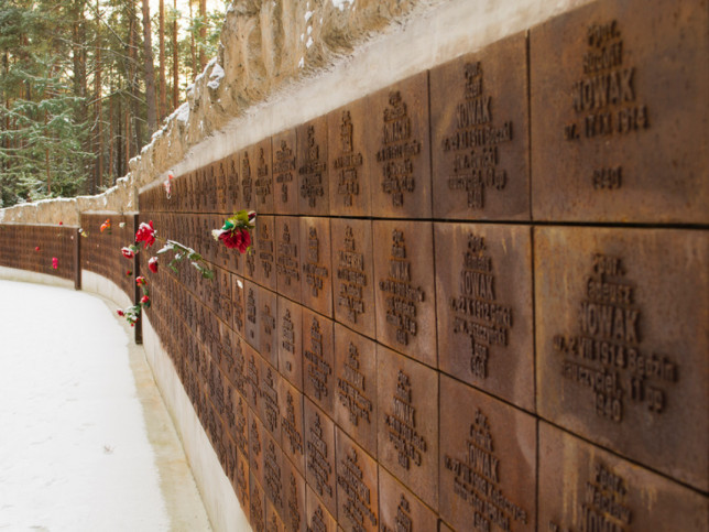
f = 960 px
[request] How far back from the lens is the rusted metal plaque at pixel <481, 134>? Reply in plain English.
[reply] From the lens, the rusted metal plaque at pixel <481, 134> is about 100.2cm away.
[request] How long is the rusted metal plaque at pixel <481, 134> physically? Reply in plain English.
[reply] Based on the photo, the length of the rusted metal plaque at pixel <481, 134> is estimated at 18.0cm.
